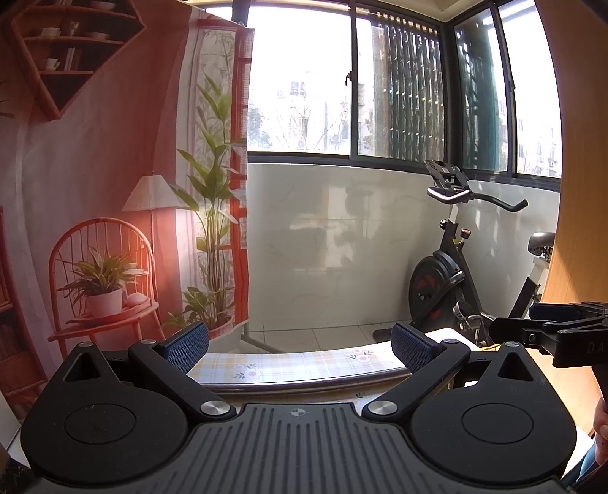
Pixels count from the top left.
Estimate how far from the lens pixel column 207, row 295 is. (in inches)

46.8

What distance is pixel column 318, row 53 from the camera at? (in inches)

56.2

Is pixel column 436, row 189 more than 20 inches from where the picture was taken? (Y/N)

Y

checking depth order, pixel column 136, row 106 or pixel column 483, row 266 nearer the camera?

pixel column 136, row 106

